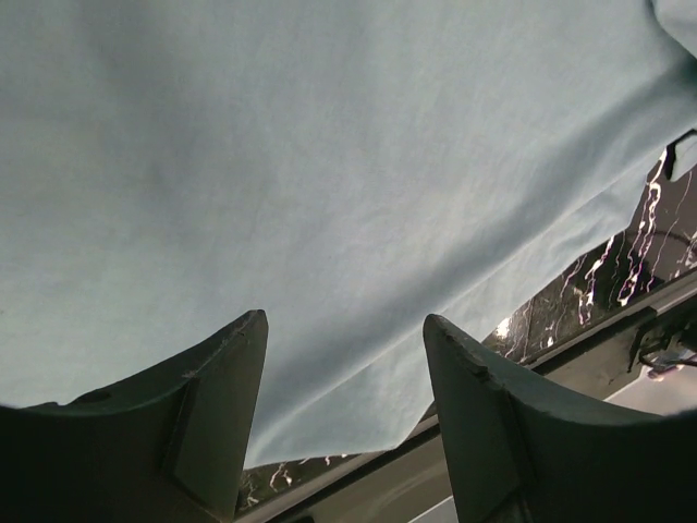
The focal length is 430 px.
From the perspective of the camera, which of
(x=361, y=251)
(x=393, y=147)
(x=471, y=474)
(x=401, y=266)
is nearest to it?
(x=471, y=474)

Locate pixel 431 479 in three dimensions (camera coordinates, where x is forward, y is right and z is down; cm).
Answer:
(43.5, 8.4, 22.1)

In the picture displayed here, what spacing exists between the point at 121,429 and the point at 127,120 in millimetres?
153

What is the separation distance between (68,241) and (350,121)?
0.140 m

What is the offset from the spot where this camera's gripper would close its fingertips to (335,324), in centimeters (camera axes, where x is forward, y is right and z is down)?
(12.3, -0.7, 1.8)

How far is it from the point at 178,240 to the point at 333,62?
4.38 inches

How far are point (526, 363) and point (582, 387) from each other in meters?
0.132

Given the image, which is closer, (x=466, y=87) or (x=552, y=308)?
(x=466, y=87)

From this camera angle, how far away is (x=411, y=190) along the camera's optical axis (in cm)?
24.8

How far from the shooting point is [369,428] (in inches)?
11.88

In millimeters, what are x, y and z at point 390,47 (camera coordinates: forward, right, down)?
(205, 20, -106)

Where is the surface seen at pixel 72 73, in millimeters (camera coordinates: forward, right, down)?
(156, -103, -71)

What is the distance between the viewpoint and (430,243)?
0.906 ft

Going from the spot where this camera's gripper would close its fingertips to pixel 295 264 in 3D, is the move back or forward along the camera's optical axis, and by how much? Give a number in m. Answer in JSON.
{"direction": "forward", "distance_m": 0.091}

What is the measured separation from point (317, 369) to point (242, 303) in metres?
0.068

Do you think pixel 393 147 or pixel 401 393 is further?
pixel 401 393

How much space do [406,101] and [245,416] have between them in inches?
6.87

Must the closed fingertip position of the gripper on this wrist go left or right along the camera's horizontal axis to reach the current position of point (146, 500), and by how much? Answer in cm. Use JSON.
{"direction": "left", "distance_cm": 3.1}

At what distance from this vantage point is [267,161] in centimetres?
20.5

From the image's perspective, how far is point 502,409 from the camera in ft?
0.248

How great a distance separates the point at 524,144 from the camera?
10.73 inches

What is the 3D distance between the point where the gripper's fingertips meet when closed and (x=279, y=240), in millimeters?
93

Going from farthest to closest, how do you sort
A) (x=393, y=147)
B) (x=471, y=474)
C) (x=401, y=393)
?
(x=401, y=393) > (x=393, y=147) > (x=471, y=474)

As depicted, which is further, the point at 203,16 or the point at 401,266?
the point at 401,266

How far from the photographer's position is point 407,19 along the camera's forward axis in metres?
0.202

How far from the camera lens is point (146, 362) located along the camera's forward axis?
0.741 feet

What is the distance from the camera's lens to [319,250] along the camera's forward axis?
242 millimetres
